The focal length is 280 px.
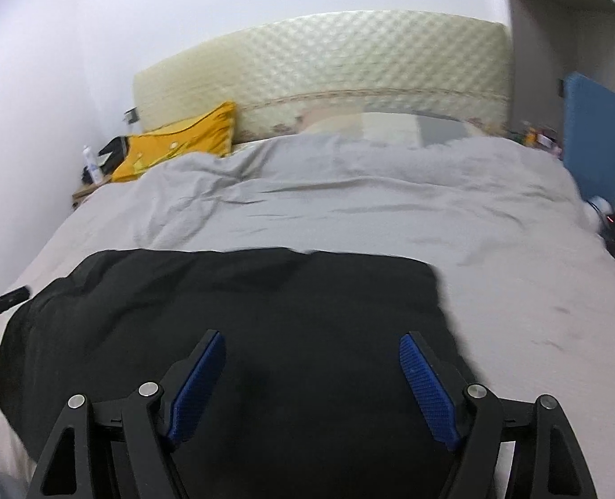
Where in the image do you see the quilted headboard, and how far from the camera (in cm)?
(325, 66), 90.5 cm

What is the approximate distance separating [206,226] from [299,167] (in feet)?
0.834

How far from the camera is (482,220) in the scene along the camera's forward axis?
1.447 feet

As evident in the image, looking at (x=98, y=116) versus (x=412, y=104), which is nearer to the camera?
(x=412, y=104)

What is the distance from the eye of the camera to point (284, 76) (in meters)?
0.958

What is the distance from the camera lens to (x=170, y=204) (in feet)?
2.032

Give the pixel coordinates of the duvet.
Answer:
[402,213]

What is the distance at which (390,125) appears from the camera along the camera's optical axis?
2.434ft

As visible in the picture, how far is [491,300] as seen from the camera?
308mm

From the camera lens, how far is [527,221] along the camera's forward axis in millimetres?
428

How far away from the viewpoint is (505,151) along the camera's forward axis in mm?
561

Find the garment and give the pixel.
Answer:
(245,312)

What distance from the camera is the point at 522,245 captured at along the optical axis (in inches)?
14.92

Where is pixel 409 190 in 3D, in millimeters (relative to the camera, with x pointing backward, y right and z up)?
(-537, 211, 123)

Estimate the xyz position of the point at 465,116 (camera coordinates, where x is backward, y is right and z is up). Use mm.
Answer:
(-875, 626, 541)

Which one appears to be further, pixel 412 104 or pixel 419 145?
pixel 412 104

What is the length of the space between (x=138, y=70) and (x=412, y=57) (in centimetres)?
136.2

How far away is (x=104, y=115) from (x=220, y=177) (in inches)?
56.63

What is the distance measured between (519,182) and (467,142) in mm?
177

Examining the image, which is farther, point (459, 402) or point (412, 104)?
point (412, 104)
